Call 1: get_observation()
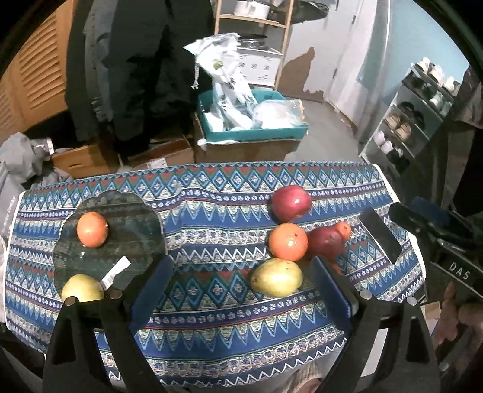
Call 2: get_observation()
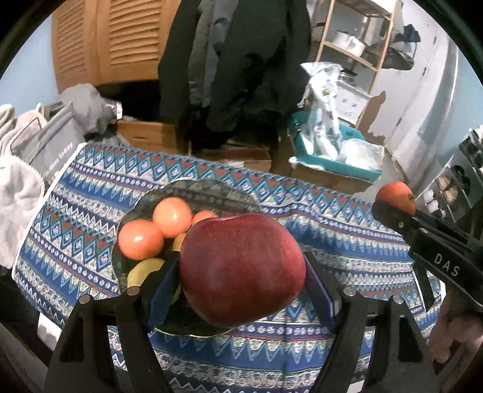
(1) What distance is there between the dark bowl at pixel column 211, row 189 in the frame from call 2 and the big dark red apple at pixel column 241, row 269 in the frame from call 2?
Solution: 25.9 centimeters
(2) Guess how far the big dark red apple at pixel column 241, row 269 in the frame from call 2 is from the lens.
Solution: 7.4 centimeters
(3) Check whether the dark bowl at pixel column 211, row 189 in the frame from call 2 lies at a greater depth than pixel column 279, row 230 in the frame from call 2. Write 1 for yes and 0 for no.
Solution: 1
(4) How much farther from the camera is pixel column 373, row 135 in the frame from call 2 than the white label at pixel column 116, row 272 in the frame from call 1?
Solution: 119.4 centimeters
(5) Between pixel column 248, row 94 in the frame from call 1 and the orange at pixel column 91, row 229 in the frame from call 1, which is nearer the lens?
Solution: The orange at pixel column 91, row 229 in the frame from call 1
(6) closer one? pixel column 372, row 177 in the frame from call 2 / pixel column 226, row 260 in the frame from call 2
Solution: Pixel column 226, row 260 in the frame from call 2
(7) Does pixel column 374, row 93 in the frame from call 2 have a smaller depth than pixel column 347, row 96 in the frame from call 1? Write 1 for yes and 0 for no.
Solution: 1
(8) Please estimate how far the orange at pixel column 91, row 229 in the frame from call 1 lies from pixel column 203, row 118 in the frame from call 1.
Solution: 44.1 centimeters
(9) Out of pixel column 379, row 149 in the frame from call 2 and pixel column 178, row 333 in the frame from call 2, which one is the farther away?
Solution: Pixel column 379, row 149 in the frame from call 2
